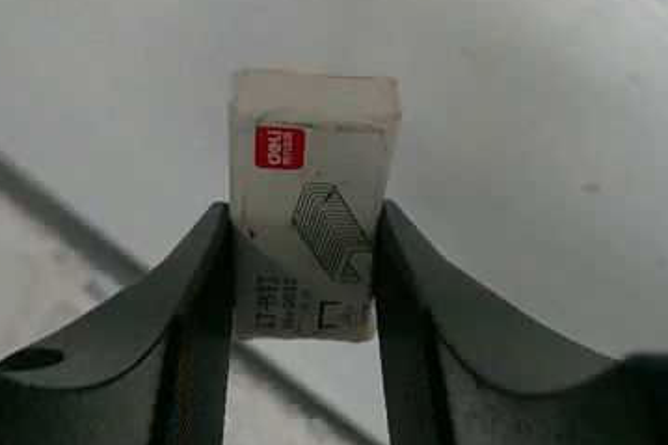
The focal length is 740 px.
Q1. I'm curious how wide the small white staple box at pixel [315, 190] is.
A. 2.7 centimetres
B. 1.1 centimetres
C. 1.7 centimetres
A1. A

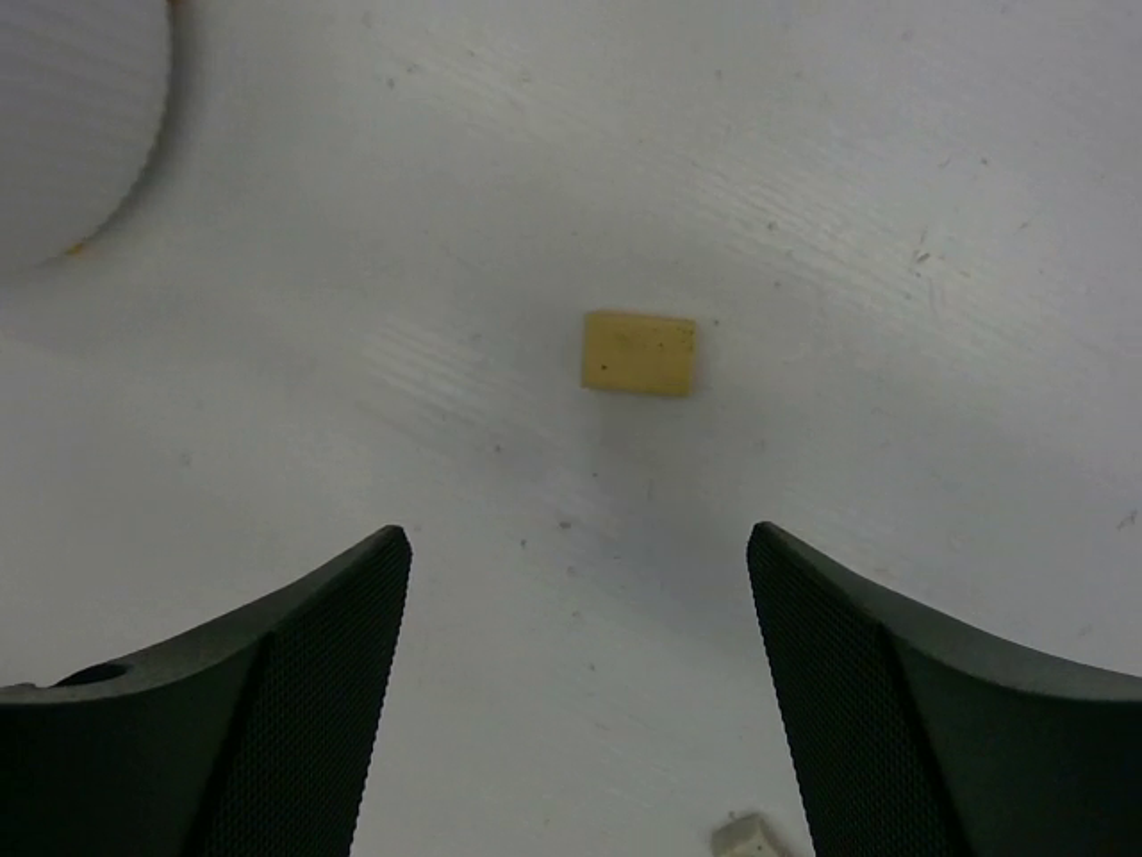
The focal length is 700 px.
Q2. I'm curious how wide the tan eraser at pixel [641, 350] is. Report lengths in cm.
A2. 2.3 centimetres

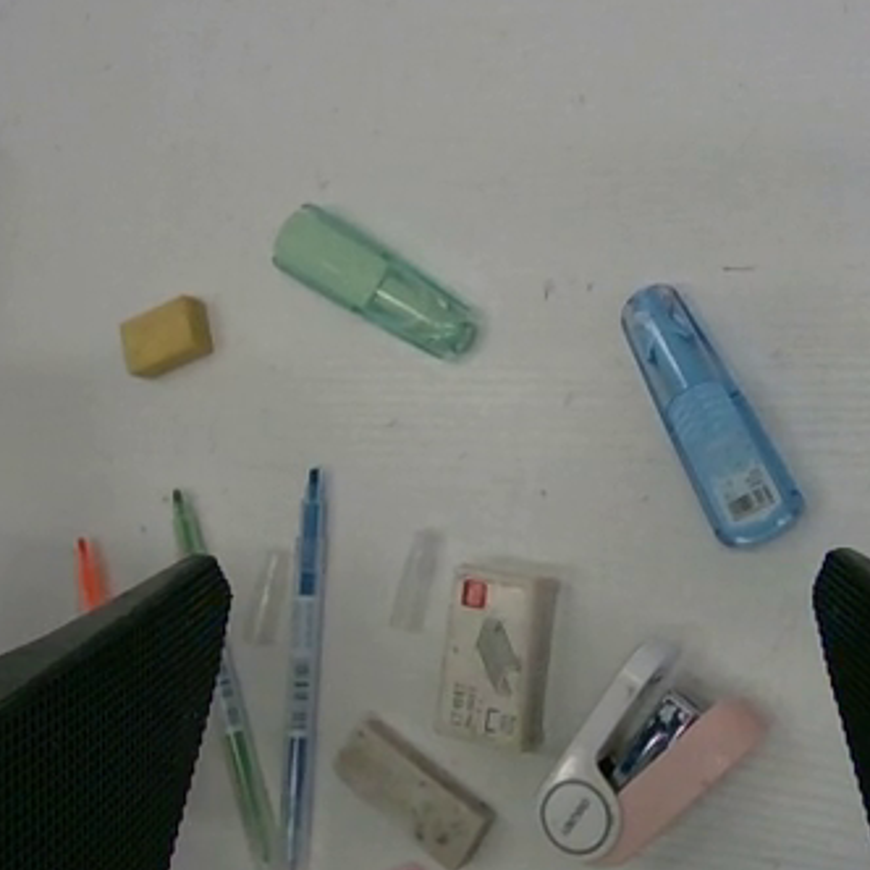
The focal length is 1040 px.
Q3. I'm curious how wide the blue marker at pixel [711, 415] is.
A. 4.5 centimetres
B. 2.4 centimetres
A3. B

